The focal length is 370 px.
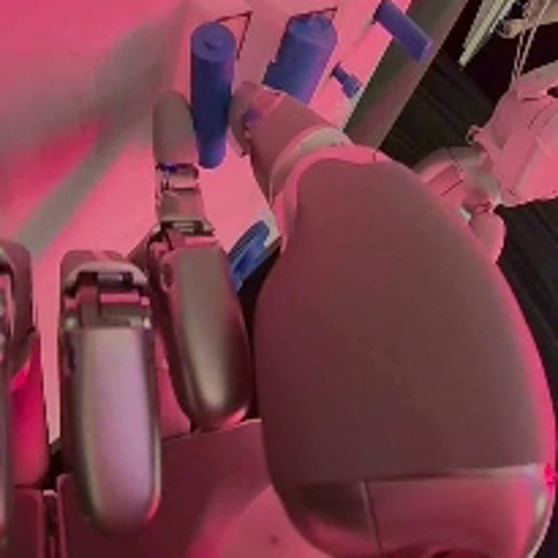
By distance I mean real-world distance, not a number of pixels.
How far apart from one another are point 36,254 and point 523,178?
15.63 inches

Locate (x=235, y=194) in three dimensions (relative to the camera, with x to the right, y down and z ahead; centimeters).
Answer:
(-3.1, -4.7, 25.4)

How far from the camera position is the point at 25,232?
0.111 meters

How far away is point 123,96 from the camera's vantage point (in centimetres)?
10.9

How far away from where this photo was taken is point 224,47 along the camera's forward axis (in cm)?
9.8

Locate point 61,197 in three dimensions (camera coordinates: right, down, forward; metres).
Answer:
(-0.078, -0.022, 0.116)

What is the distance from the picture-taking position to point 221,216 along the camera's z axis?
263mm

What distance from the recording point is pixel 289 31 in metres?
0.124

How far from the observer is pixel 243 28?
0.114 metres

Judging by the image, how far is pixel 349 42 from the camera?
0.705 ft

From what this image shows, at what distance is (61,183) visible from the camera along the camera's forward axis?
11.2 centimetres

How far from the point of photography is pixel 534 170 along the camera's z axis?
30.9 cm

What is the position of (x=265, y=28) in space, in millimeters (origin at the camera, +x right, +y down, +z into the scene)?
(-4, -72, 119)
